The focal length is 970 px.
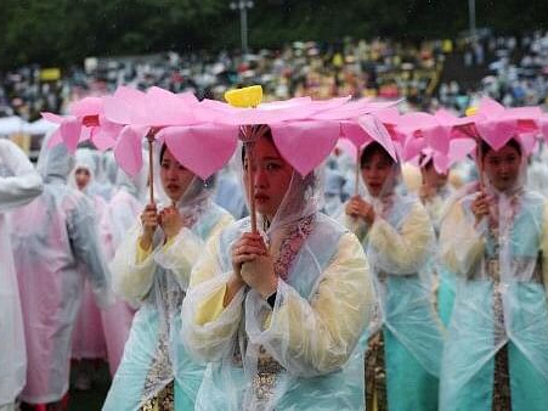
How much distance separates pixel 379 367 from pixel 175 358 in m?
1.28

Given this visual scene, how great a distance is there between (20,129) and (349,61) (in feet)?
46.0

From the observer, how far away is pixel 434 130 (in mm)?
3702

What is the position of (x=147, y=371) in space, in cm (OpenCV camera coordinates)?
(-44, 57, 335)

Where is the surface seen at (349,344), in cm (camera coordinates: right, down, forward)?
(18, 34, 234)

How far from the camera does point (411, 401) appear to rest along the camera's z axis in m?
4.28

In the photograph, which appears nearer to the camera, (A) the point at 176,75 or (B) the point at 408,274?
(B) the point at 408,274

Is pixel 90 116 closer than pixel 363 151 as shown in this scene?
Yes

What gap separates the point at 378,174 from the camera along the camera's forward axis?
4.56 meters

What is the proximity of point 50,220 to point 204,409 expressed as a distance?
2.75 m

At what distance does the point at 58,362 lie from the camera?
505 centimetres

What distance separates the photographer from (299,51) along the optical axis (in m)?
25.1

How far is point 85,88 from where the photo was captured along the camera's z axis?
1840 centimetres

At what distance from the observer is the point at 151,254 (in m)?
3.43

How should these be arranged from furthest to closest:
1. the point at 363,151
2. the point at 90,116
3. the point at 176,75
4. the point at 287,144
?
the point at 176,75, the point at 363,151, the point at 90,116, the point at 287,144

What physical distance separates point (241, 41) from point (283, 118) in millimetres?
21449

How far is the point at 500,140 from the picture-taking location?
370 cm

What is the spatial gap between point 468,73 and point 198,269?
26.1m

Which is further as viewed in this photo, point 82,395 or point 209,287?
point 82,395

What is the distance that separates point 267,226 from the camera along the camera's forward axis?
2.55 metres

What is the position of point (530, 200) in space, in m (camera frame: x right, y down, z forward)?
(1.04, -0.02, 3.91)

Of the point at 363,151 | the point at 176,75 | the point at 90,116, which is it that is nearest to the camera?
the point at 90,116

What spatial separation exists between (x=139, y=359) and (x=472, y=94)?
22723 mm
